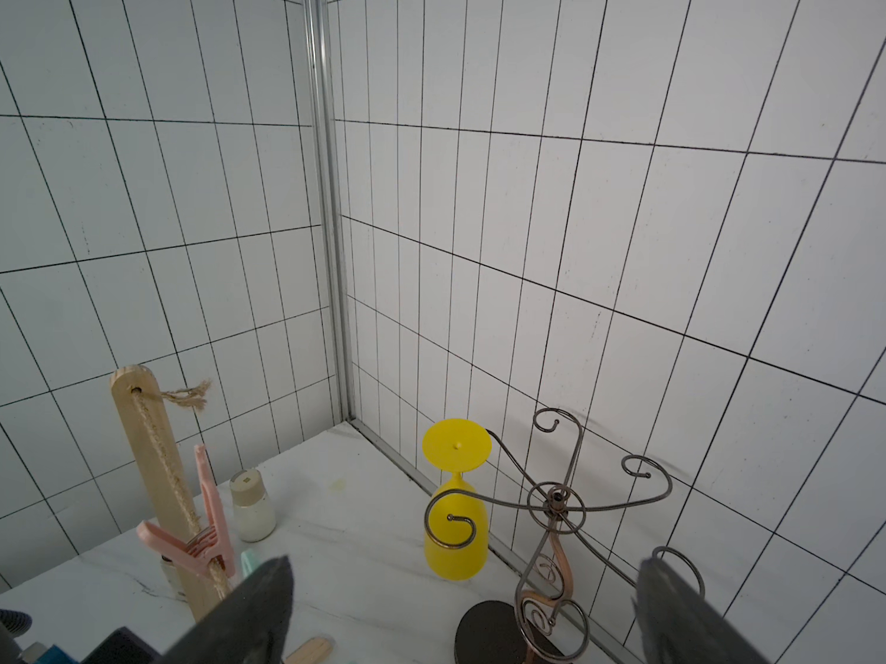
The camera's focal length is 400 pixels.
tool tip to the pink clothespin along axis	0.079 m
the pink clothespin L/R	left
